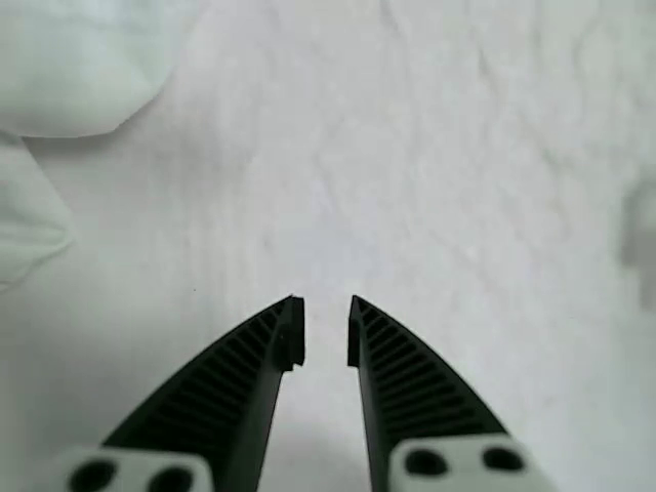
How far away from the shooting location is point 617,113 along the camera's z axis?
17.1 cm

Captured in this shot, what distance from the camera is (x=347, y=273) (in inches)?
7.57

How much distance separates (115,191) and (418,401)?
149 mm

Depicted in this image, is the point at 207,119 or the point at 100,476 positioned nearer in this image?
the point at 100,476

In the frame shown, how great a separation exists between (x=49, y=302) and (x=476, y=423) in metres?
0.188

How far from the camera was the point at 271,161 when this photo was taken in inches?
7.10

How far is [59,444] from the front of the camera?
0.730ft

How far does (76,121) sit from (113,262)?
0.058 metres

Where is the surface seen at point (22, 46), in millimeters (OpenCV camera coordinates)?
(-114, -74, 172)

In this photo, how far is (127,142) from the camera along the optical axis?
0.181 m

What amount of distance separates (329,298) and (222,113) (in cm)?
8.6

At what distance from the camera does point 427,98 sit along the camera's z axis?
172mm

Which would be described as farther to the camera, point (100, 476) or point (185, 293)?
point (185, 293)

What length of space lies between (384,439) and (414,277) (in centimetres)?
11.4

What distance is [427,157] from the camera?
0.583 feet

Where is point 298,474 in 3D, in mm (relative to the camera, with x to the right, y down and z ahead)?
(-14, 110, 223)

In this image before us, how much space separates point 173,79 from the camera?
0.173 m

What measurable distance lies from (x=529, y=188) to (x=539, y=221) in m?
0.015

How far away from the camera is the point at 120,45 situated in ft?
0.561

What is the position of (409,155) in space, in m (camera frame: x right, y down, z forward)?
(0.032, -0.034, 0.178)

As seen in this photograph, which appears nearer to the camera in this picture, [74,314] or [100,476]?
[100,476]
